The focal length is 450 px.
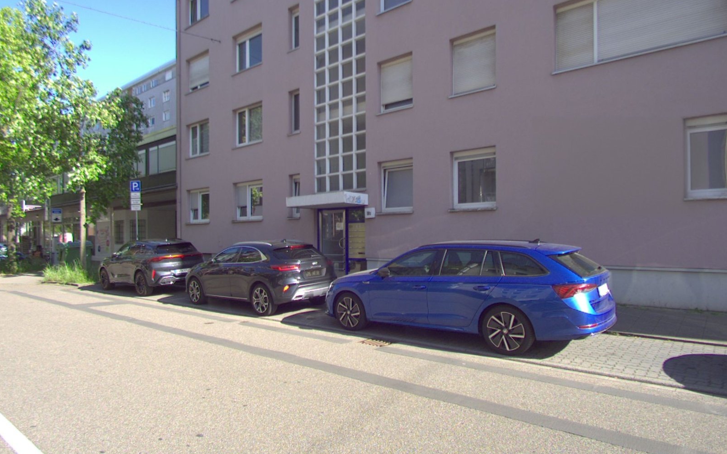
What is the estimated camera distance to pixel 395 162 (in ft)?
41.6

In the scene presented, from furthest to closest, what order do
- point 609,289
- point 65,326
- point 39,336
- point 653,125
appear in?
point 653,125, point 65,326, point 39,336, point 609,289

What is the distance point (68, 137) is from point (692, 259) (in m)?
19.6

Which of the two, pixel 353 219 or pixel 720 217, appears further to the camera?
pixel 353 219

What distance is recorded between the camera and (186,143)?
1924cm

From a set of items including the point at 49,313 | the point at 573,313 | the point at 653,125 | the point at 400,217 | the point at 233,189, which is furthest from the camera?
the point at 233,189

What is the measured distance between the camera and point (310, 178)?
1444 cm

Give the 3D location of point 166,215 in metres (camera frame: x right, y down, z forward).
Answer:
(-12.68, -0.71, 28.45)

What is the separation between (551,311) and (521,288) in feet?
1.44

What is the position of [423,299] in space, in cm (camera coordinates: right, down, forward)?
(88, 105, 678)

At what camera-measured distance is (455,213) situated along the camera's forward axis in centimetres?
1136

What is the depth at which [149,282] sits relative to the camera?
12.2 meters

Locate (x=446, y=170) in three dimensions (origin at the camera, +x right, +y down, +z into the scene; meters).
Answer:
(2.06, -1.36, 11.48)

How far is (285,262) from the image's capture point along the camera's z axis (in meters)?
8.98

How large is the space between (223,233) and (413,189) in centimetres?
868

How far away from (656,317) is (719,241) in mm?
1770

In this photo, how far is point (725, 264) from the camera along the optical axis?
824 cm

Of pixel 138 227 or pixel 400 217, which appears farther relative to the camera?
pixel 138 227

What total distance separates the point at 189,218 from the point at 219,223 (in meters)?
2.56

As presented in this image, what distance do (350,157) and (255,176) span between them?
169 inches

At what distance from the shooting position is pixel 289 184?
15.1 meters

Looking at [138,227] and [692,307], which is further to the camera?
[138,227]

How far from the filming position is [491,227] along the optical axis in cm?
1077
